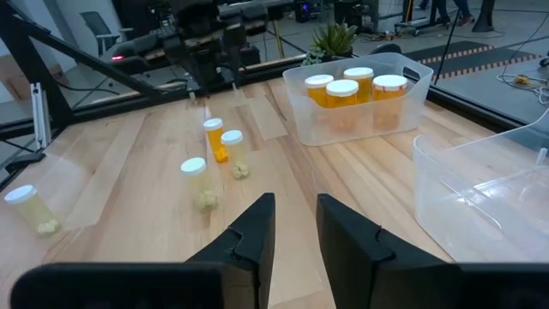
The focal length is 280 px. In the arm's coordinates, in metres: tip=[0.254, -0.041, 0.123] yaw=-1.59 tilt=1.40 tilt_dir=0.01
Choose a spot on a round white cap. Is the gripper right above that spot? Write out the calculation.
Round white cap: at (26, 191)
Spot straight below the gripper: below the image
Gap right in the image: about -0.297 m
Gap up in the image: about 0.152 m
Image right, in the arm's axes = (cos(yaw), sin(yaw)) = (cos(-1.59), sin(-1.59)) = (-0.019, -1.000)
Image up, in the arm's axes = (-sin(yaw), cos(yaw)) = (1.000, -0.019)
Move = gap right * image right + gap up * image up = -0.297 * (-0.019, -1.000) + 0.152 * (1.000, -0.019) = (0.158, 0.294) m
New position = tip + move = (0.254, -0.041) + (0.158, 0.294) = (0.412, 0.253) m
Distance to move = sqrt(0.158^2 + 0.294^2) = 0.334 m
Lined up (within 0.02 m)? 0.334 >= 0.02, so no
